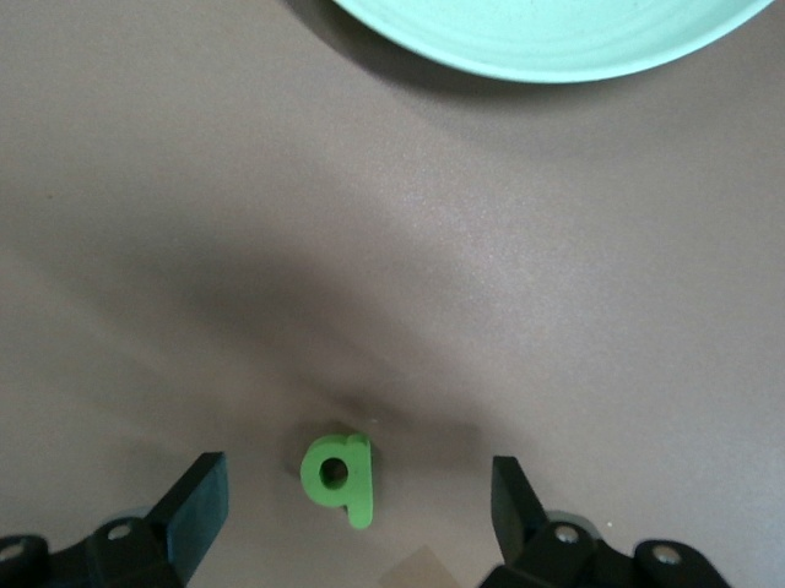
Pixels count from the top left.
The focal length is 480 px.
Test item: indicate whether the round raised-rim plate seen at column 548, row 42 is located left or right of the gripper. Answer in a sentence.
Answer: Horizontally, the round raised-rim plate seen at column 548, row 42 is offset from the gripper to the right.
